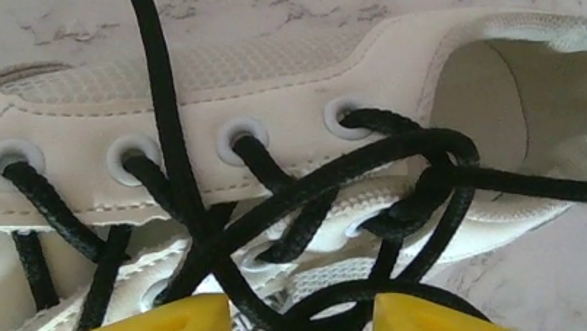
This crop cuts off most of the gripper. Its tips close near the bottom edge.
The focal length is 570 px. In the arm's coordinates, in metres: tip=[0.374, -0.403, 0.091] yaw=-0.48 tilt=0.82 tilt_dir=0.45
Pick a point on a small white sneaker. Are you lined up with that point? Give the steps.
Small white sneaker: at (270, 96)
Spot straight below the gripper: (288, 318)
Offset right in the picture ≈ -0.004 m
Offset up in the picture ≈ 0.038 m
Picture right, in the arm's axes = (cos(yaw), sin(yaw)) = (cos(-0.48), sin(-0.48)) = (0.887, -0.462)
Picture up, in the arm's axes = (-sin(yaw), cos(yaw)) = (0.462, 0.887)
Move = offset right × picture right + offset up × picture up = -0.004 × (0.887, -0.462) + 0.038 × (0.462, 0.887) = (0.014, 0.036) m
Target = tip + move = (0.374, -0.403) + (0.014, 0.036) = (0.388, -0.367) m
Length of the move = √(0.014² + 0.036²) = 0.039 m
Lined up (within 0.02 m)? 0.039 ≥ 0.02, so no
